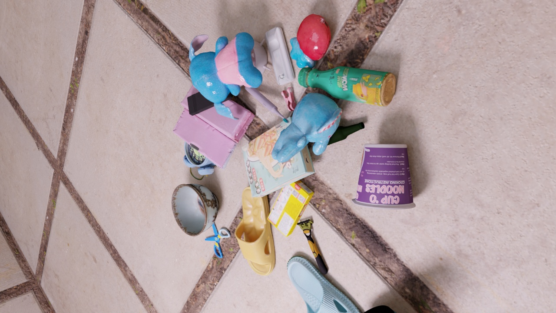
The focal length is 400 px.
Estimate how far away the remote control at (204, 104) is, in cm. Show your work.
Edge pixels: (189, 113), (231, 94)
True size across the line of sight ≈ 12.6 cm
Apparent size = sqrt((231 - 189)^2 + (113 - 94)^2) = 46 px
Distance = focal length * true size / apparent size = 400 * 12.6 / 46 = 109.6 cm
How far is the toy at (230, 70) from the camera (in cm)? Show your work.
Edge pixels: (225, 37), (225, 117)
True size across the line of sight ≈ 19.4 cm
Apparent size = 117 - 37 = 80 px
Distance = focal length * true size / apparent size = 400 * 19.4 / 80 = 97.0 cm
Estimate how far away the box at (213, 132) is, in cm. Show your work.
Edge pixels: (181, 102), (241, 139)
True size across the line of sight ≈ 19.4 cm
Apparent size = sqrt((241 - 181)^2 + (139 - 102)^2) = 70 px
Distance = focal length * true size / apparent size = 400 * 19.4 / 70 = 110.9 cm
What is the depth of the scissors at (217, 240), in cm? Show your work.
Edge pixels: (227, 228), (215, 256)
True size across the line of sight ≈ 9.5 cm
Apparent size = sqrt((227 - 215)^2 + (256 - 228)^2) = 30 px
Distance = focal length * true size / apparent size = 400 * 9.5 / 30 = 126.7 cm
